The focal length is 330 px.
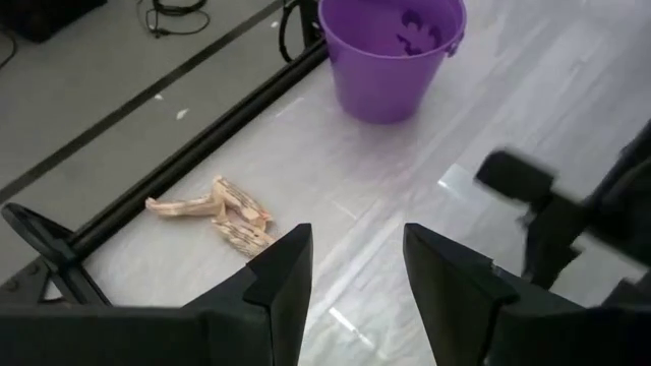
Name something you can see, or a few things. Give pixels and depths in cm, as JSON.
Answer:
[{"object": "black frame rail", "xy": [203, 153], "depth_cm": 38.8}]

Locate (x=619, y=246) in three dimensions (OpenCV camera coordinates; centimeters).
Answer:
(17.8, 3.7, 19.9)

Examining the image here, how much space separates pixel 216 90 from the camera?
158.2cm

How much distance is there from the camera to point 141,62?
5.550 ft

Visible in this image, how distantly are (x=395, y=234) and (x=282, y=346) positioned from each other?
11.27 inches

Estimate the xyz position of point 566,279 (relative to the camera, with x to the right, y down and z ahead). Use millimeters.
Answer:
(229, 89, 314)

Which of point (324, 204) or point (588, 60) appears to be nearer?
point (324, 204)

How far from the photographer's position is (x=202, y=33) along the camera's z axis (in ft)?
5.868

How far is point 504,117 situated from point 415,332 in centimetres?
28.0

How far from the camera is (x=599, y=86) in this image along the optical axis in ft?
1.387

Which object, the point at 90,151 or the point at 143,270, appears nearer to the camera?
the point at 143,270

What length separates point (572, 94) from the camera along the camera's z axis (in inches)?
16.46

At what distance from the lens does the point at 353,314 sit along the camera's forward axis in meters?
0.307

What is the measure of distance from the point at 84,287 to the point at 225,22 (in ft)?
6.082

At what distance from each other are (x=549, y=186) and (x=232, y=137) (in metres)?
0.331

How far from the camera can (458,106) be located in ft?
1.362

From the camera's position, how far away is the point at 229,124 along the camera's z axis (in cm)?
39.6
